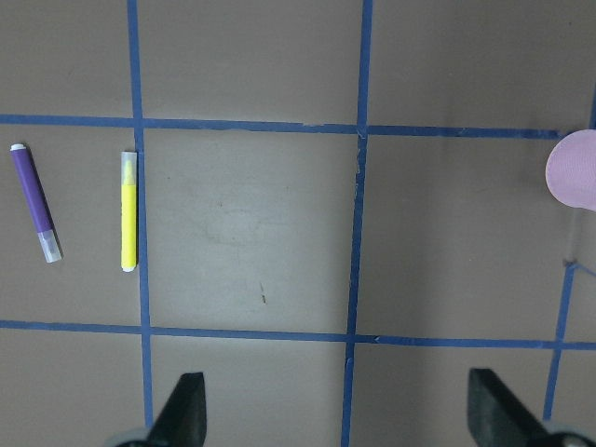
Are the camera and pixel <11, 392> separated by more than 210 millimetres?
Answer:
Yes.
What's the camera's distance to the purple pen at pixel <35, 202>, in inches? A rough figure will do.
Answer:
Its depth is about 19 inches.
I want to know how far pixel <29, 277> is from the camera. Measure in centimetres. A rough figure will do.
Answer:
Depth: 50 centimetres.
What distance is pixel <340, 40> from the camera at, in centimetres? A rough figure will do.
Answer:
Depth: 44 centimetres.
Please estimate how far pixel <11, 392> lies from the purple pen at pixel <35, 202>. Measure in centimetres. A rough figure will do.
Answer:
Estimated: 25 centimetres.
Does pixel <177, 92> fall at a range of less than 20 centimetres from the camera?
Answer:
No.
